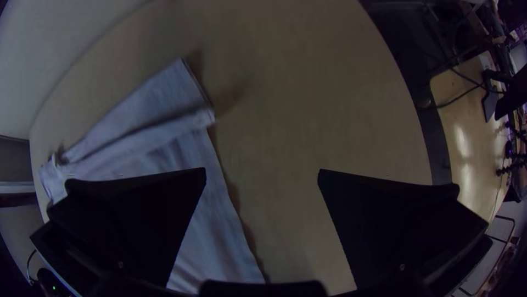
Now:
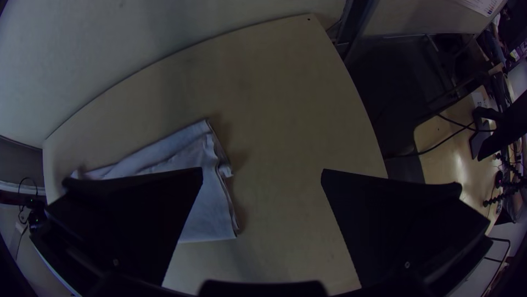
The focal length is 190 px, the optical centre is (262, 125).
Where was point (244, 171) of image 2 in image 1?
[235, 115]
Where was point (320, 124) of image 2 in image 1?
[332, 53]
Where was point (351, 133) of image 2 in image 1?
[370, 65]
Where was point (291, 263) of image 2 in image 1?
[308, 243]
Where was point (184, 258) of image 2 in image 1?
hidden
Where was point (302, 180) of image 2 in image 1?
[316, 124]
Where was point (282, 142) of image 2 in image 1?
[286, 74]
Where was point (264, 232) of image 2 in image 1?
[269, 202]
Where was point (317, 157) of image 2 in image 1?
[332, 92]
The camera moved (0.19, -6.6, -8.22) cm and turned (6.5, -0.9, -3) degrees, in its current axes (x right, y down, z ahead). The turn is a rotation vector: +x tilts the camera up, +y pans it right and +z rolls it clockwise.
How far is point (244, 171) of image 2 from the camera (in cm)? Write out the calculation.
Same point in image 1: (235, 115)
Lens distortion: small
Without the rotation = (235, 115) rotated by (-6.5, 0.9, 3) degrees = (238, 135)
Shift in y = 135 - 171 = -36 px
Pixels from centre = 135 - 125 = 10 px
Depth = (focal length * move down - pixels from centre * move ahead) / shift = (190 * (-6.6) - 10 * (-8.22)) / (-36) = (-1254 - (-82.2)) / (-36) = -1171.8 / (-36) = 32.5 cm
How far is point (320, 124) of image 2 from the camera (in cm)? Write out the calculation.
Same point in image 1: (332, 53)
Lens distortion: too large to triangulate
Depth: about 32.7 cm
